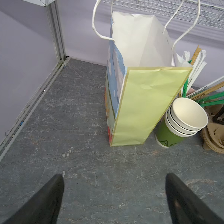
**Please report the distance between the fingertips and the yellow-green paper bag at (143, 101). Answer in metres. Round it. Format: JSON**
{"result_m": 0.17}

